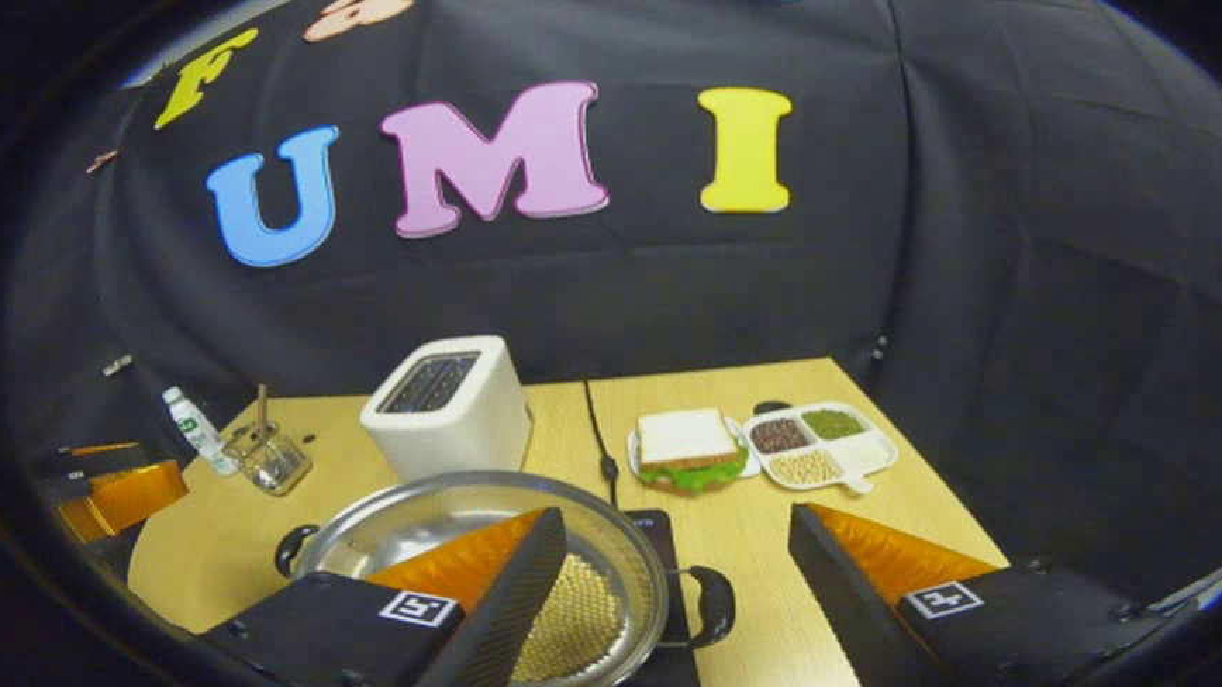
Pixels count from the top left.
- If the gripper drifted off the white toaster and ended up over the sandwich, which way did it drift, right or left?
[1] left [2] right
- [2] right
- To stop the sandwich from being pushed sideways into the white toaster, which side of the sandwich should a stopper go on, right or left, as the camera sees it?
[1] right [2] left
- [2] left
